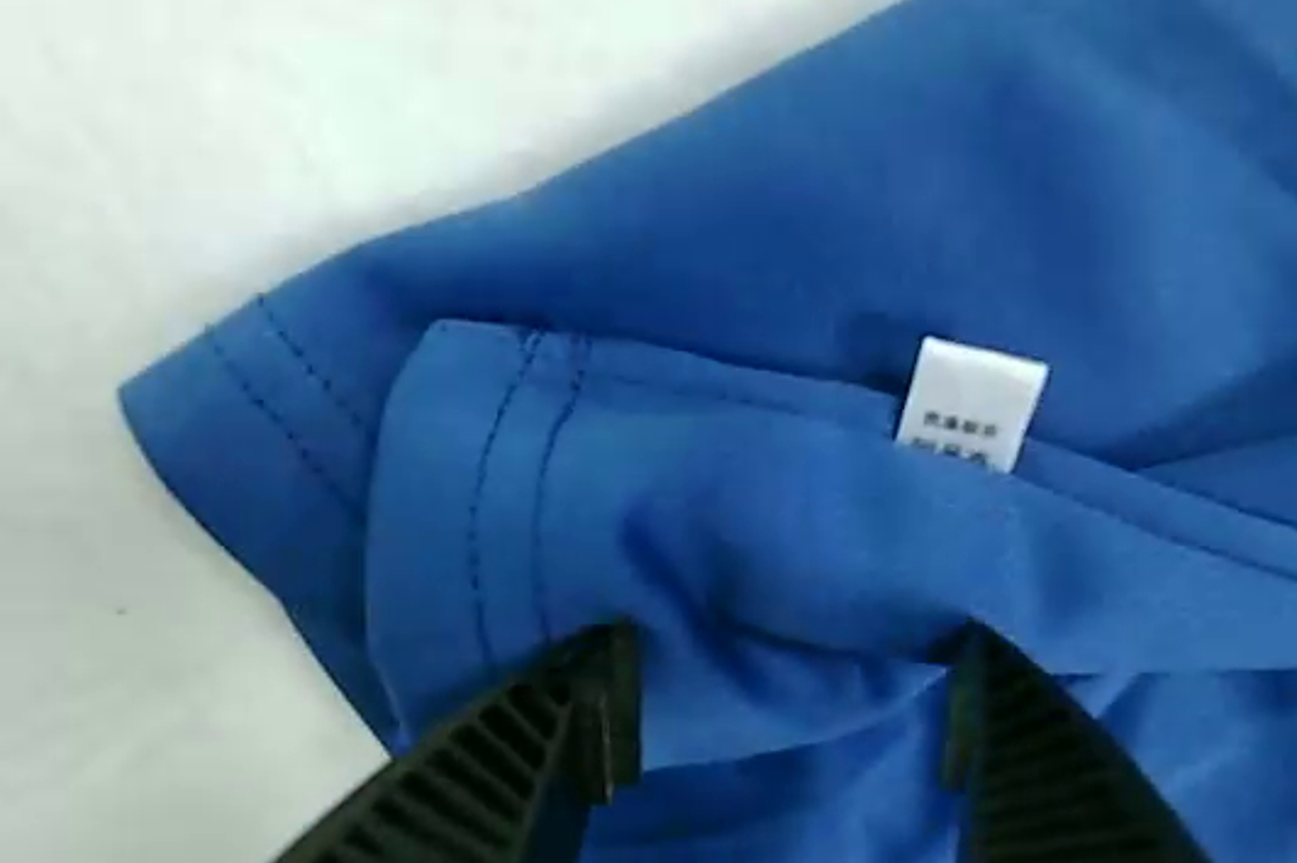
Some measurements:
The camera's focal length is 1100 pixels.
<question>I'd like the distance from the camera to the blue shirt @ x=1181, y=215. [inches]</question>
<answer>around 5 inches</answer>
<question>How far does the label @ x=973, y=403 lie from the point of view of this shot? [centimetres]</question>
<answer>around 13 centimetres</answer>
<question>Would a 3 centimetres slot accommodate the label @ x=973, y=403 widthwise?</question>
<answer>yes</answer>
